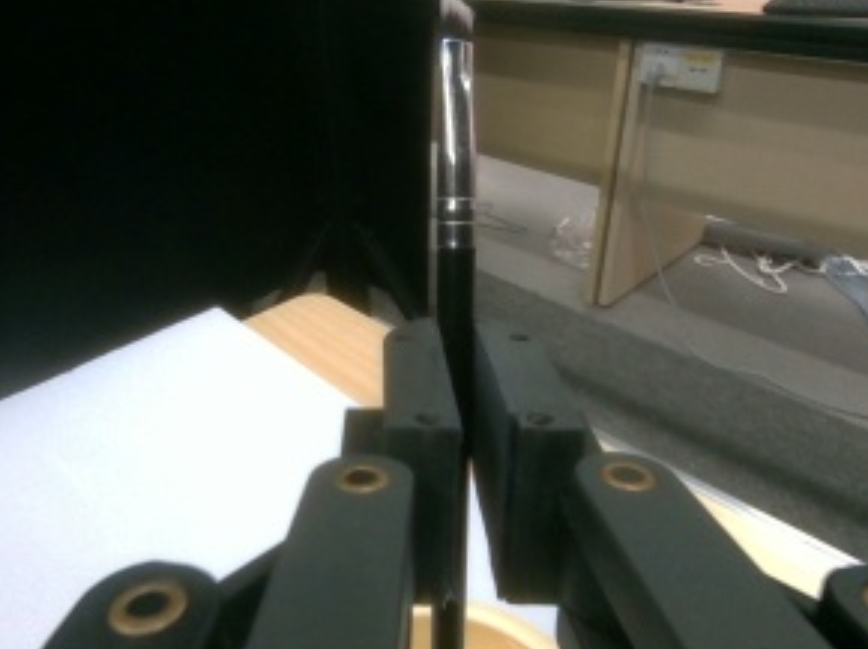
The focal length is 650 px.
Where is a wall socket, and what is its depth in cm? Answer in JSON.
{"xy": [677, 67], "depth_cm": 144.7}
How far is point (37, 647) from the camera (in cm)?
28.7
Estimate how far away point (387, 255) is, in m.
1.497
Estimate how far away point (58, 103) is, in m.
0.846
